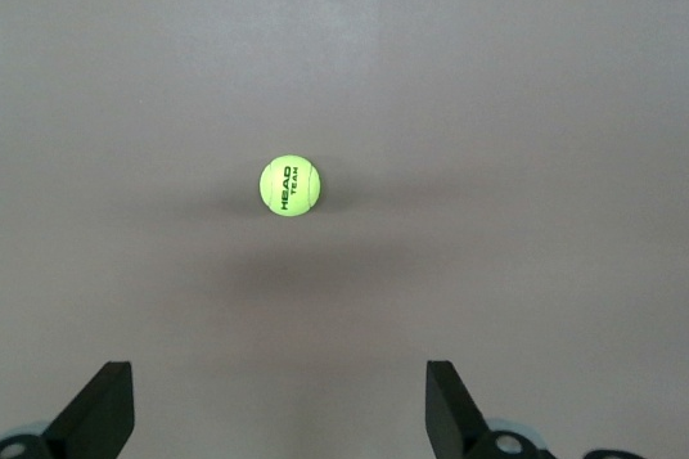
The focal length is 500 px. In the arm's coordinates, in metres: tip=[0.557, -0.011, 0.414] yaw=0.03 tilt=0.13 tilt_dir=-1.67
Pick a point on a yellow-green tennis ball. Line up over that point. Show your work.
Yellow-green tennis ball: at (289, 180)
Going straight down, the gripper lands at: (308, 165)
Error right in the image ≈ -0.019 m
Error up in the image ≈ -0.012 m
Image right, in the arm's axes = (cos(yaw), sin(yaw)) = (cos(0.03), sin(0.03)) = (1.000, 0.030)
Image up, in the arm's axes = (-sin(yaw), cos(yaw)) = (-0.030, 1.000)
Move = error right × image right + error up × image up = -0.019 × (1.000, 0.030) + (-0.012) × (-0.030, 1.000) = (-0.019, -0.013) m
Target = tip + move = (0.557, -0.011) + (-0.019, -0.013) = (0.538, -0.024) m
Distance to move = √((-0.019)² + (-0.013)²) = 0.023 m
Lined up before moving (within 0.02 m)? 0.023 ≥ 0.02, so no
